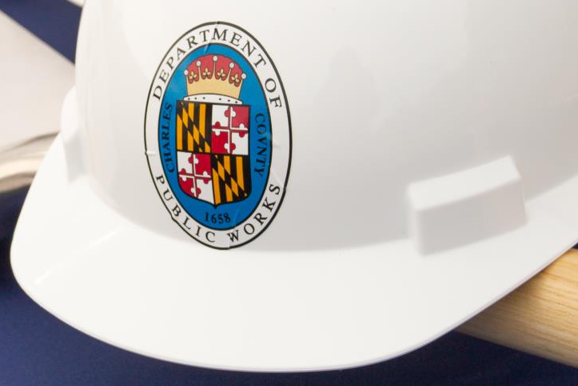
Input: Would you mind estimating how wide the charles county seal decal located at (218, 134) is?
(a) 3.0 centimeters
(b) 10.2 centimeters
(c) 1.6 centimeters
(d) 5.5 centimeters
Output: d
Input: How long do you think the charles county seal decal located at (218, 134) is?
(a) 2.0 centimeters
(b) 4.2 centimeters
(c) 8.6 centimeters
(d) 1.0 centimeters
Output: c
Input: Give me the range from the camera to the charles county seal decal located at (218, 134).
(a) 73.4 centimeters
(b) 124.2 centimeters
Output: a
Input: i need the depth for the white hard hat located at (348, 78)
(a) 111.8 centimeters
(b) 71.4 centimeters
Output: b
